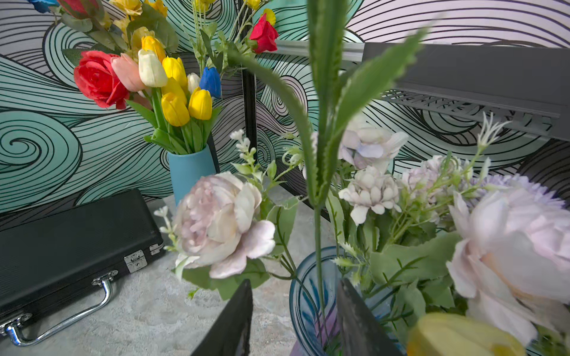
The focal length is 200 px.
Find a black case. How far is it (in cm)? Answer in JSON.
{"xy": [66, 249], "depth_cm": 35.1}
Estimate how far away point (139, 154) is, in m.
0.552
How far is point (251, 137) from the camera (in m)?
0.772
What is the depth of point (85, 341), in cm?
30.2
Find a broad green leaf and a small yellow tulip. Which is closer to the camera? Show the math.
Broad green leaf: at (436, 251), depth ≈ 11.5 cm
Small yellow tulip: at (200, 99), depth ≈ 30.5 cm
Compare the depths: 11.5 < 30.5
Closer: broad green leaf
